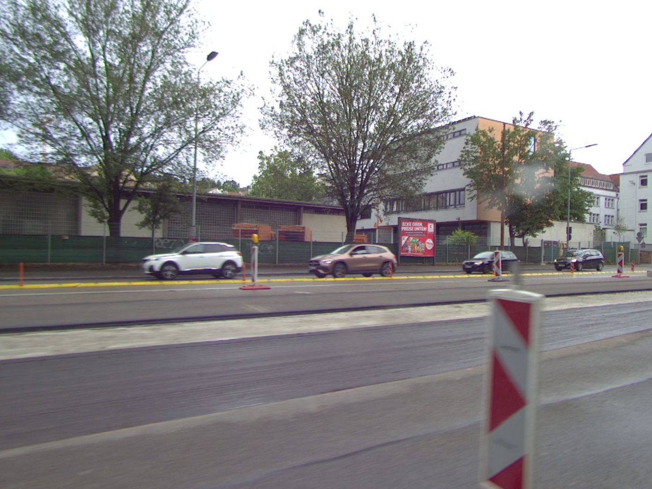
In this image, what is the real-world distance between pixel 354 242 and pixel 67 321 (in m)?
25.6

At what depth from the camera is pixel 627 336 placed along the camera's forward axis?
800cm

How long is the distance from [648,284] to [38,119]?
26.4 meters

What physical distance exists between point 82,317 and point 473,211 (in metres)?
43.7

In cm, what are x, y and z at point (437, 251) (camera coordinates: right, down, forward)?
(877, 55, 3665)

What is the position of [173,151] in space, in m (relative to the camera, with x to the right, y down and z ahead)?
(-7.46, -4.40, 22.43)

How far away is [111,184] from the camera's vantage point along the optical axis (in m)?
24.5

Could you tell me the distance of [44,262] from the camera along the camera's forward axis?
880 inches

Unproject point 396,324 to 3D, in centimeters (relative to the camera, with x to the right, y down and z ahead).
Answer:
(132, 147, 875)

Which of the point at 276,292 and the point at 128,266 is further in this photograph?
the point at 128,266

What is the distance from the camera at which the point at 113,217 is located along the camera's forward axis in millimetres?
24701

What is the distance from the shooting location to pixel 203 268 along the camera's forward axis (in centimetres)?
2028

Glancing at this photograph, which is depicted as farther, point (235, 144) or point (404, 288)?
point (235, 144)

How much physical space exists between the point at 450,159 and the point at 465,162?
2187mm

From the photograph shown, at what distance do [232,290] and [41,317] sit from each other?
510 cm

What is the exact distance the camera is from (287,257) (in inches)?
1169

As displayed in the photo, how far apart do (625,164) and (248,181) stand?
62.0 meters

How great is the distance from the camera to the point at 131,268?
2273 cm

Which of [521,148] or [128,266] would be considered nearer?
[128,266]

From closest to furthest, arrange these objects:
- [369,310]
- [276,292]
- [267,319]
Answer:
[267,319] < [369,310] < [276,292]

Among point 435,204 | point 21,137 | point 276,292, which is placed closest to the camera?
point 276,292

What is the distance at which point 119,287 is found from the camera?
43.8 feet

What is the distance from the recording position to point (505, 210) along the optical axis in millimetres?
41956
